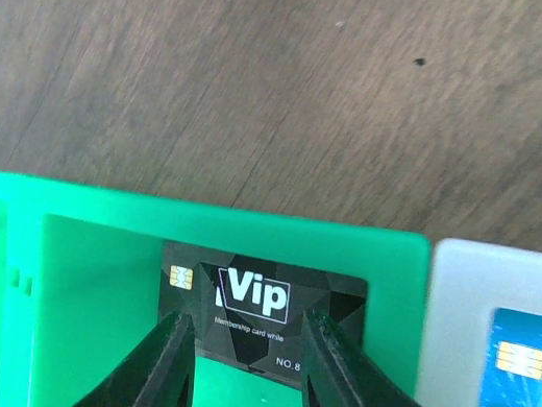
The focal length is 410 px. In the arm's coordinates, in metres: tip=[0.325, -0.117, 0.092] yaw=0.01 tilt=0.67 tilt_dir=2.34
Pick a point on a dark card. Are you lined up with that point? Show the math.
Dark card: at (247, 304)
Where the gripper would land, going straight down: (317, 295)
Offset right in the picture ≈ -0.027 m
Offset up in the picture ≈ -0.007 m
Picture right, in the arm's axes = (cos(yaw), sin(yaw)) = (cos(0.01), sin(0.01)) = (1.000, 0.010)
Picture up, in the arm's axes = (-sin(yaw), cos(yaw)) = (-0.010, 1.000)
Move = offset right × picture right + offset up × picture up = -0.027 × (1.000, 0.010) + (-0.007) × (-0.010, 1.000) = (-0.027, -0.007) m
New position = tip + move = (0.325, -0.117) + (-0.027, -0.007) = (0.298, -0.124) m
Distance to move = √((-0.027)² + (-0.007)²) = 0.028 m
Lined up (within 0.02 m)? 0.028 ≥ 0.02, so no
